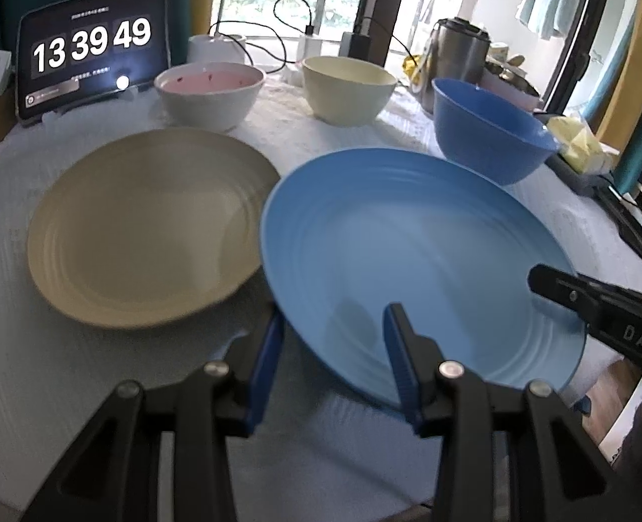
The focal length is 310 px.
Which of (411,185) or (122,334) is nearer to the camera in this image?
(122,334)

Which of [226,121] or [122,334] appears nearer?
[122,334]

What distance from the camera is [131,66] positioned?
302 mm

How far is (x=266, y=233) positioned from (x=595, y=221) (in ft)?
1.491

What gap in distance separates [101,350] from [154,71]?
38.6 cm

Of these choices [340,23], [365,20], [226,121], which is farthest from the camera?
[340,23]

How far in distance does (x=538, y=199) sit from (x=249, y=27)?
1988 millimetres

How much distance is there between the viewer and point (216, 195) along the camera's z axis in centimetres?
22.4

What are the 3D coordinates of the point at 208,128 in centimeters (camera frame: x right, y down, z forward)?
(-11.0, -12.6, 26.4)

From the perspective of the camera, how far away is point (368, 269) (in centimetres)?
17.0

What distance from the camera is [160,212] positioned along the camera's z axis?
0.661 feet

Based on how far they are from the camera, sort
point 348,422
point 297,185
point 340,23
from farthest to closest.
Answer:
point 340,23 > point 297,185 > point 348,422

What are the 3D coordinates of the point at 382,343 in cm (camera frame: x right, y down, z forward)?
(2.9, 4.0, 14.2)

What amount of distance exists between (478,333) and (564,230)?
24.7 cm

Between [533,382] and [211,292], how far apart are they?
0.157 metres

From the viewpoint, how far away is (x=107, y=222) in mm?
184

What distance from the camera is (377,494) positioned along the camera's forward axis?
0.114 metres

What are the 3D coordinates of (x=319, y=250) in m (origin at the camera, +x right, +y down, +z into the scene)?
(-0.001, -0.006, 0.165)

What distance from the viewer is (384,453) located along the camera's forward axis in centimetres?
12.9

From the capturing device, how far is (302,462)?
0.122 meters

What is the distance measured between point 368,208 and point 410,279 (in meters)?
0.054

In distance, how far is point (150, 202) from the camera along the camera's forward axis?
0.672 ft

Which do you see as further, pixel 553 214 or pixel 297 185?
pixel 553 214
